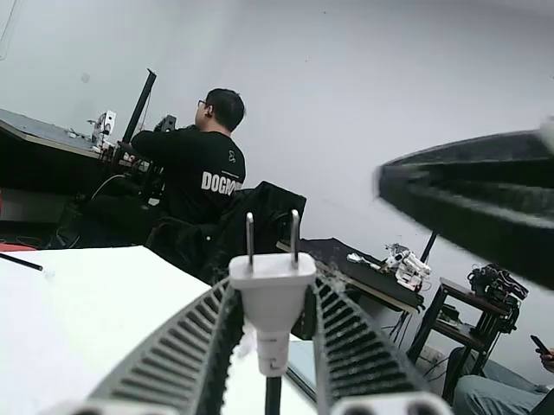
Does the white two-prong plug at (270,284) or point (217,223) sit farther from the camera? point (217,223)
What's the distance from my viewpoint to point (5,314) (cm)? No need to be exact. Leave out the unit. 40
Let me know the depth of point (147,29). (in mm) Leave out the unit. 2317
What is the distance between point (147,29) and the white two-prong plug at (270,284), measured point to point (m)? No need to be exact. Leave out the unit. 2.57
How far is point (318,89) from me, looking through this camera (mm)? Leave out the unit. 2503
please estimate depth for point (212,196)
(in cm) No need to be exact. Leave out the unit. 166
